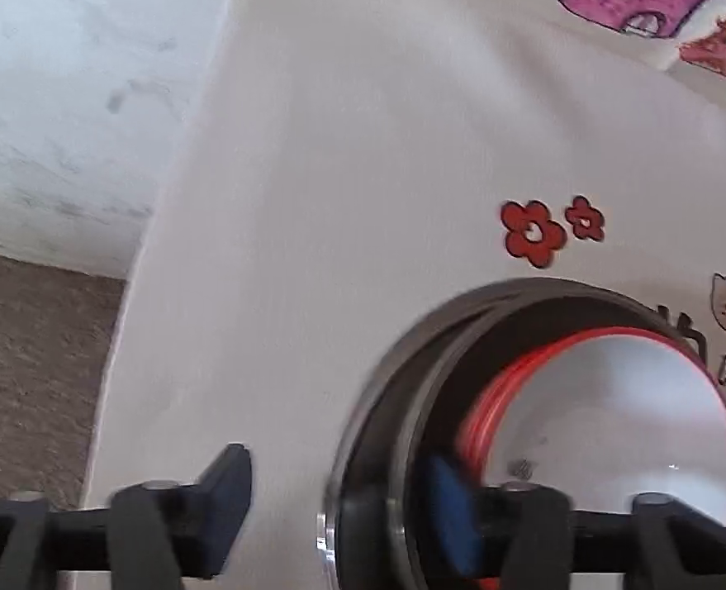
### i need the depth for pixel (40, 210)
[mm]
Depth: 615 mm.

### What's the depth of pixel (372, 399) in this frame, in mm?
Around 177 mm.

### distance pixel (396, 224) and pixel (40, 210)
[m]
Just about 0.53 m.

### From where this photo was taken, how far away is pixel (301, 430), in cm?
About 20 cm from the camera.

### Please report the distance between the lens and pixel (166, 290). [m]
About 0.21 m from the camera.

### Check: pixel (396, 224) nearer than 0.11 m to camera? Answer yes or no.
No

